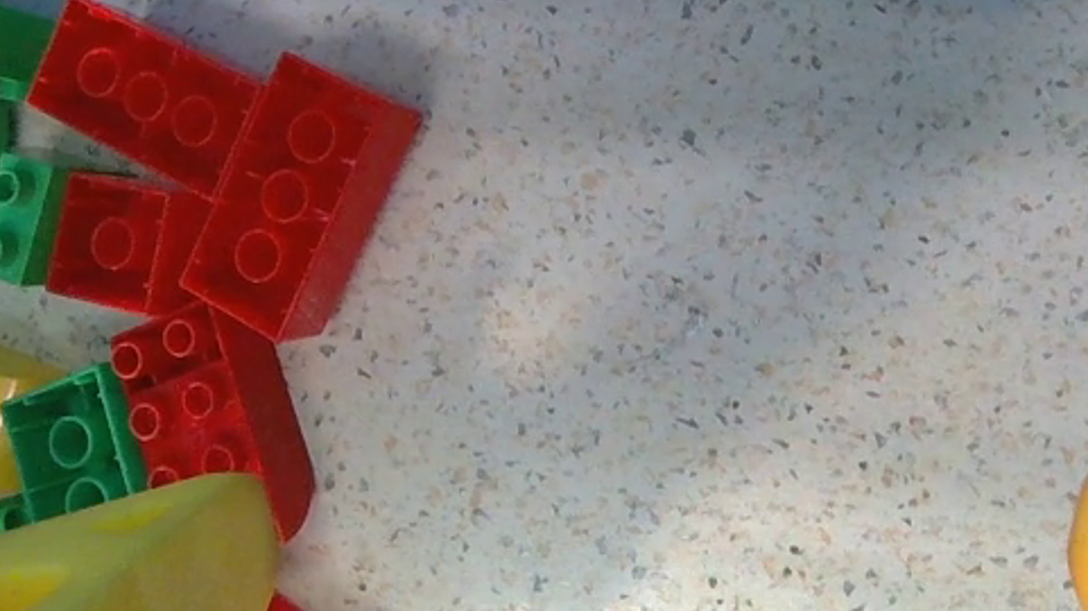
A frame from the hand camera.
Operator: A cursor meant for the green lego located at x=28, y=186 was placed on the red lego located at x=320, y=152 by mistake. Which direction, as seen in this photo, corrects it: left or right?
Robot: left
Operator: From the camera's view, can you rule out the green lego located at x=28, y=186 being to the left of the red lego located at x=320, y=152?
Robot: no
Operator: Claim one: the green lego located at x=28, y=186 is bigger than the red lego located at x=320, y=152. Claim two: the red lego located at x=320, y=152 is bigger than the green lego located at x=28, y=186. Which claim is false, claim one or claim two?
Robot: claim one
